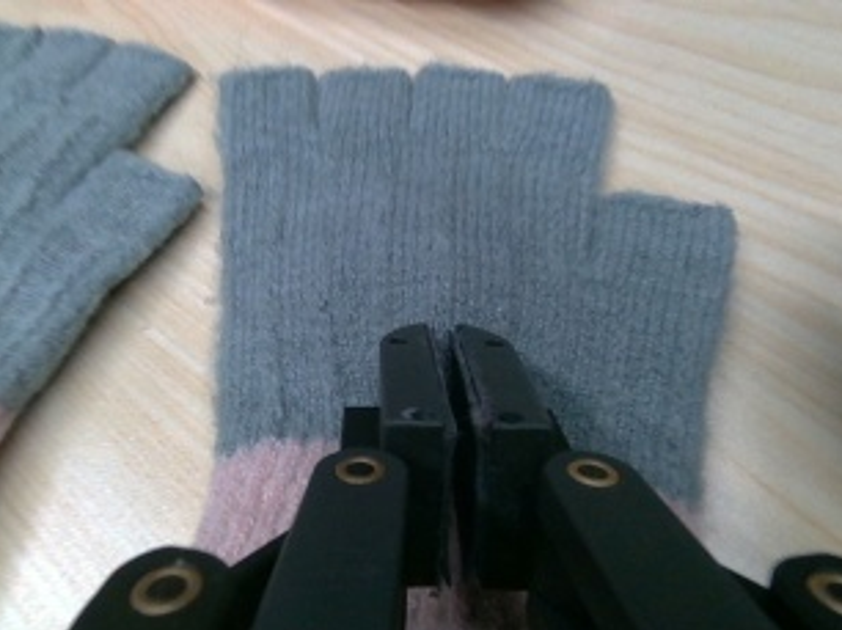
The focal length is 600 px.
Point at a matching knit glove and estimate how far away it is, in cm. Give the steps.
Position in the image: (419, 213)
Endpoints: (223, 307), (720, 335)
Size in pixels = sqrt((720 - 223)^2 + (335 - 307)^2) = 498 px
Actual size ≈ 9.6 cm
Distance = focal length * actual size / size in pixels = 600 * 9.6 / 498 = 11.6 cm
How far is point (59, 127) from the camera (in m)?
0.158
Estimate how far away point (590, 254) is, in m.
0.113
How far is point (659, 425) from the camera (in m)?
0.095
